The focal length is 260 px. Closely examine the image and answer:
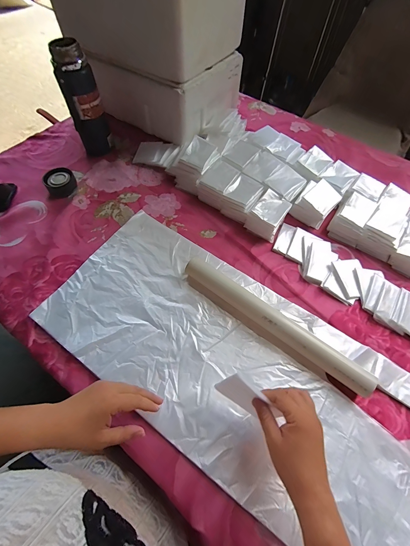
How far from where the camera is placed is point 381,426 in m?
0.387

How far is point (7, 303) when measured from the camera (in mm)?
477

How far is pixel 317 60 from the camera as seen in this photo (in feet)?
4.678

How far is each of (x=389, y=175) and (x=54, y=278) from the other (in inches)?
33.28

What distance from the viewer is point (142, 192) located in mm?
619

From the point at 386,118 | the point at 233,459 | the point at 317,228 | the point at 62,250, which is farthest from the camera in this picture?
the point at 386,118

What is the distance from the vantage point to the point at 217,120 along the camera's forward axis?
71.8 cm

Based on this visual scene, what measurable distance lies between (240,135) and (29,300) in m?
0.636

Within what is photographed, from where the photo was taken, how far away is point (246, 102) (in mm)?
825

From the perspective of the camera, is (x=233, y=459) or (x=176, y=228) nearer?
(x=233, y=459)

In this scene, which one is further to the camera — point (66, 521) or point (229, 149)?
point (229, 149)

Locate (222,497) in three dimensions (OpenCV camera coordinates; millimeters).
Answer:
(23, 300, 342)

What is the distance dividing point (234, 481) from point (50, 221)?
0.587m

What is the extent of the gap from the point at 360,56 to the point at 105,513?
1631mm

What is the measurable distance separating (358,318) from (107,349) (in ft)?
1.493

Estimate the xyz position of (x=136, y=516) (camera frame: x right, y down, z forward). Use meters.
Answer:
(-0.089, 0.315, 0.331)

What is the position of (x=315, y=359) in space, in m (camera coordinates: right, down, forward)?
(0.178, 0.139, 0.414)

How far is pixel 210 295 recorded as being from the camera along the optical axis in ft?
1.590

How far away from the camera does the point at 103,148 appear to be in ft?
2.207

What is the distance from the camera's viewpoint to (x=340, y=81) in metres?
1.174

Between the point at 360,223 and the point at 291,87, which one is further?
the point at 291,87

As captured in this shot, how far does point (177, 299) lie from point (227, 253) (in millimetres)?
148

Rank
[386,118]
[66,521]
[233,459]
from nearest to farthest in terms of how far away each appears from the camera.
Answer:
[66,521], [233,459], [386,118]
